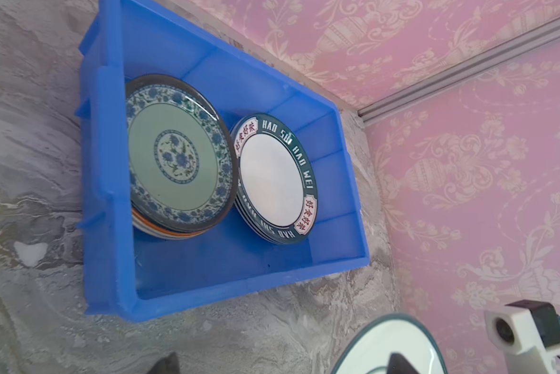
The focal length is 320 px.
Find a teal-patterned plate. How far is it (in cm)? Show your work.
Pixel: (183, 173)
Edge pixels: (178, 80), (186, 232)
Span in pixels = √((186 - 178)² + (232 - 80)²) = 152 px
Physical span ≈ 15.1 cm
Depth = focal length · physical span / span in pixels = 320 · 15.1 / 152 = 31.8 cm
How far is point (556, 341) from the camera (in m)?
0.26
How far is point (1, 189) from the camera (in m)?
0.24
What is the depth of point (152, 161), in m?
0.30
